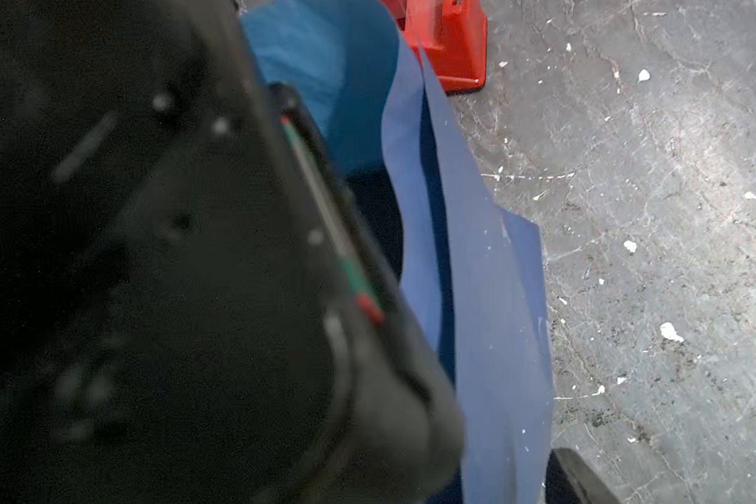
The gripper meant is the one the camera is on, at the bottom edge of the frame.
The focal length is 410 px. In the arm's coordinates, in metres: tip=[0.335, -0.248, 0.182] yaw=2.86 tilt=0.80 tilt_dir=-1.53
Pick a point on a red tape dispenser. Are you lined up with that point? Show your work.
Red tape dispenser: at (440, 29)
Where the gripper would land if lowered vertically: (510, 416)
Error right in the image ≈ -0.023 m
Error up in the image ≈ 0.228 m
Image right, in the arm's axes = (cos(yaw), sin(yaw)) = (cos(2.86), sin(2.86)) = (-0.961, 0.278)
Image up, in the arm's axes = (-sin(yaw), cos(yaw)) = (-0.278, -0.961)
Move = error right × image right + error up × image up = -0.023 × (-0.961, 0.278) + 0.228 × (-0.278, -0.961) = (-0.041, -0.226) m
New position = tip + move = (0.335, -0.248) + (-0.041, -0.226) = (0.294, -0.474) m
Length of the move = √((-0.041)² + (-0.226)²) = 0.230 m
Lined up (within 0.02 m)? 0.230 ≥ 0.02, so no
